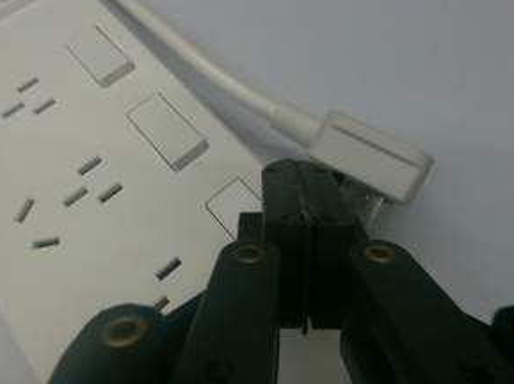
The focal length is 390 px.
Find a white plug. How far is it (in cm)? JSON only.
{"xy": [353, 148], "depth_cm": 12.0}
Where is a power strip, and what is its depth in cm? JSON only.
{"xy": [93, 176], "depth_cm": 12.6}
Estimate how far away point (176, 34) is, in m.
0.157
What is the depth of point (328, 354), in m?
0.092
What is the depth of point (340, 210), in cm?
8.1
